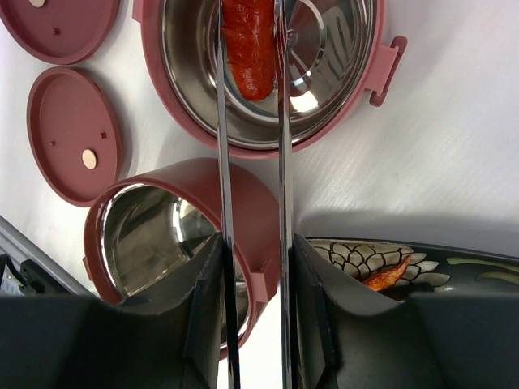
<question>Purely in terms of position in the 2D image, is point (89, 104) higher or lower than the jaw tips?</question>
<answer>higher</answer>
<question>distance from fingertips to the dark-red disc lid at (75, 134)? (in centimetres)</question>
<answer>approximately 28.5 centimetres</answer>
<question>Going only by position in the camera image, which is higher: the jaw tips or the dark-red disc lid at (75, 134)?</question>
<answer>the dark-red disc lid at (75, 134)</answer>
